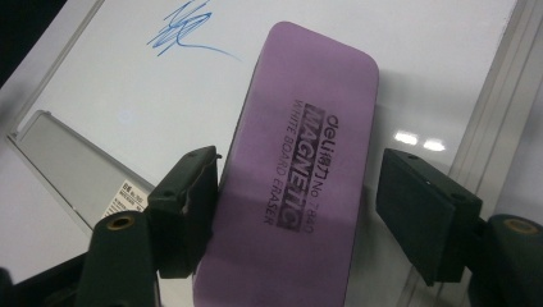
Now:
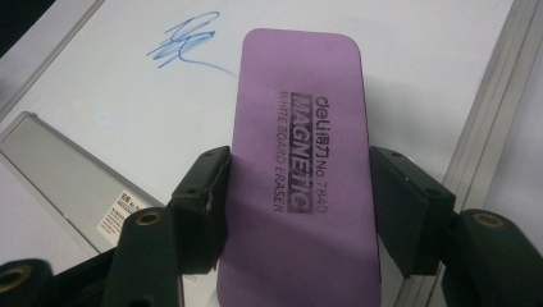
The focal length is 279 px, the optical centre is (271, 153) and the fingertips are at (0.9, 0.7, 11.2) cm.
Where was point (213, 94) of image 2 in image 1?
[210, 77]
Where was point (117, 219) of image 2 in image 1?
[119, 209]
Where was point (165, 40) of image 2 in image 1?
[164, 27]
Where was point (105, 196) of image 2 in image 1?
[109, 187]
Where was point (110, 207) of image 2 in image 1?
[113, 198]
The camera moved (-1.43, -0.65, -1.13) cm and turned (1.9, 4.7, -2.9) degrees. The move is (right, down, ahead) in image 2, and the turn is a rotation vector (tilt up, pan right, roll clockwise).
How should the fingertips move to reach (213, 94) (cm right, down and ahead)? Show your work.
Match in image 1: (210, 77)
Lens distortion: small
Without the rotation = (210, 77) rotated by (-1.9, -4.7, 2.9) degrees = (190, 82)
Disparity in x = 190 − 213 = -23 px
Pixels from centre = 190 − 271 = -81 px
Depth = (focal length × move right − pixels from centre × move ahead) / disparity = (279 × (-1.43) − (-81) × (-1.13)) / (-23) = (-398.97 − 91.53) / (-23) = -490.5 / (-23) = 21.3 cm
Right of the camera = (x − centre x) × depth / focal length = (213 − 271) × 21.3 / 279 = -4.4 cm
Down from the camera = (y − centre y) × depth / focal length = (94 − 153) × 21.3 / 279 = -4.5 cm
Offset = (right, down, depth) − fingertips = (-4.4, -4.5, 21.3) − (0.9, 0.7, 11.2) = (-5.3, -5.2, 10.1) cm
Between the fingers? no
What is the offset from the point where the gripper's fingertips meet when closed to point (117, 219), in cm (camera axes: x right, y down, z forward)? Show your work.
Match in image 1: (119, 209)
Lens distortion: small
Without the rotation = (119, 209) rotated by (-1.9, -4.7, 2.9) degrees = (84, 213)
Disparity in x = 84 − 117 = -33 px
Pixels from centre = 84 − 271 = -187 px
Depth = (focal length × move right − pixels from centre × move ahead) / disparity = (279 × (-1.43) − (-187) × (-1.13)) / (-33) = (-398.97 − 211.31) / (-33) = -610.28 / (-33) = 18.5 cm
Right of the camera = (x − centre x) × depth / focal length = (117 − 271) × 18.5 / 279 = -10.2 cm
Down from the camera = (y − centre y) × depth / focal length = (219 − 153) × 18.5 / 279 = 4.4 cm
Offset = (right, down, depth) − fingertips = (-10.2, 4.4, 18.5) − (0.9, 0.7, 11.2) = (-11.1, 3.7, 7.3) cm
Between the fingers? no
